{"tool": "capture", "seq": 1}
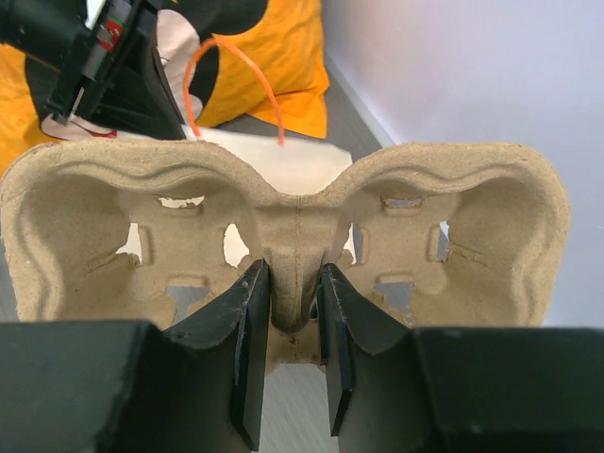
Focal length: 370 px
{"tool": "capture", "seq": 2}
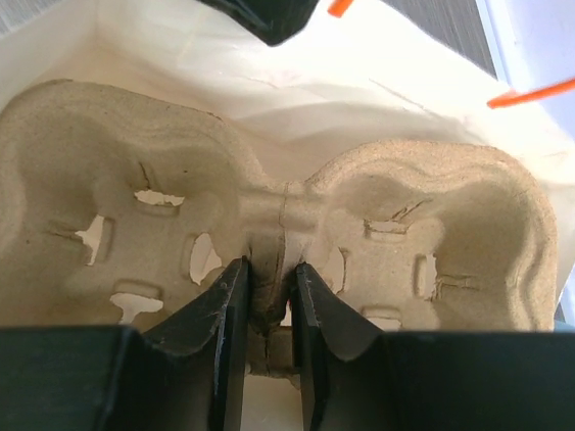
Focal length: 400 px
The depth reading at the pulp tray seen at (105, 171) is 6 inches.
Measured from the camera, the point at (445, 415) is 1 inch away.
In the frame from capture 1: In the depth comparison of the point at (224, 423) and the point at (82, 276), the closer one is the point at (224, 423).
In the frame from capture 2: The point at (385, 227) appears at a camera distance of 7 inches.
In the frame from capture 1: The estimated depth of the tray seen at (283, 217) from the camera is 5 inches.
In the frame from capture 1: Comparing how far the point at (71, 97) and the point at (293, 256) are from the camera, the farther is the point at (71, 97).
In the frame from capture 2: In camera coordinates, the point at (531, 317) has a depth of 6 inches.
